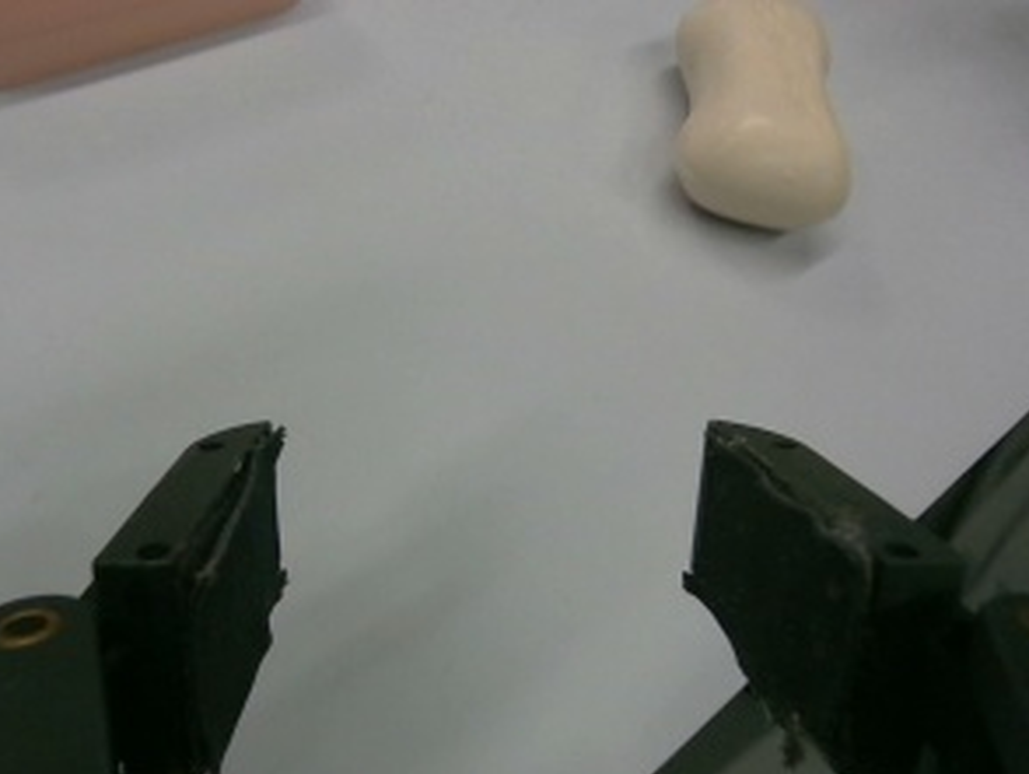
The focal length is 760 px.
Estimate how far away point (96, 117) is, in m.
0.21
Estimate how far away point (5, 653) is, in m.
0.06
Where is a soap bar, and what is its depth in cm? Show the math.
Pixel: (757, 148)
Edge pixels: (691, 115), (834, 115)
Size in pixels = 834 - 691 = 143 px
True size ≈ 4.0 cm
Depth = focal length · true size / size in pixels = 760 · 4.0 / 143 = 21.3 cm
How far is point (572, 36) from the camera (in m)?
0.27
